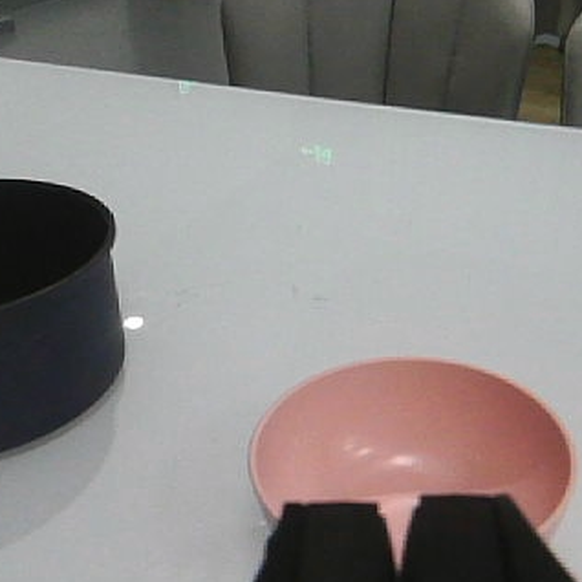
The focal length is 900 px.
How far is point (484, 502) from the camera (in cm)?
11.4
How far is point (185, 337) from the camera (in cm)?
54.9
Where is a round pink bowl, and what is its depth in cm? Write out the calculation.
Location: (388, 432)
Edge pixels: (254, 478), (567, 432)
Apparent span = √((567 − 254)² + (478 − 432)²) = 316 px
True span ≈ 13.5 cm
Distance from the camera = focal length × true span ÷ apparent span = 900 × 13.5 ÷ 316 = 38.4 cm
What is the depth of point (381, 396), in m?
0.421
